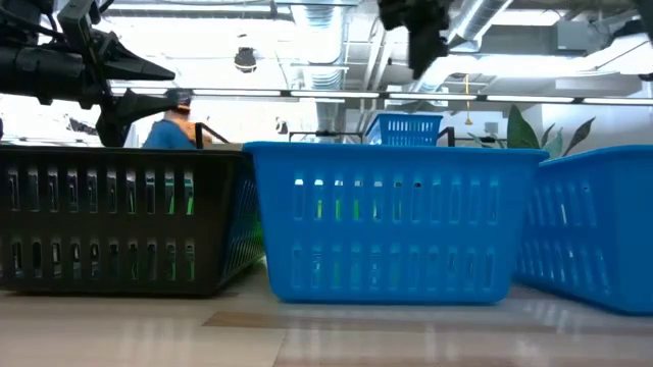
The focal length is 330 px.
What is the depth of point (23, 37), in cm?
39.0
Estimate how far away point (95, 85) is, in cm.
39.5
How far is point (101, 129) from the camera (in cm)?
43.1
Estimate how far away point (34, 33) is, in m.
0.392
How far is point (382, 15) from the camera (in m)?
0.541
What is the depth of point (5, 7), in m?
0.367
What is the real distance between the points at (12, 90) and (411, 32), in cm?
50.8
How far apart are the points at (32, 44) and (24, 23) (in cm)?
3.3
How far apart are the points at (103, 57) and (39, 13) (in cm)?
12.6
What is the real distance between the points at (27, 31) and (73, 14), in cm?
11.5
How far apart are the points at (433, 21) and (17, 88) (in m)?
0.525
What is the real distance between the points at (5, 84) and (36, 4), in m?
0.105
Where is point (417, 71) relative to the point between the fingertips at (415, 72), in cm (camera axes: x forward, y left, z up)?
1.8, -0.8, 0.8
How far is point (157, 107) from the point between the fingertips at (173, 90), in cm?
3.2
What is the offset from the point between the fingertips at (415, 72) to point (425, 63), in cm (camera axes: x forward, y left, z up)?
1.6, -2.1, 2.0
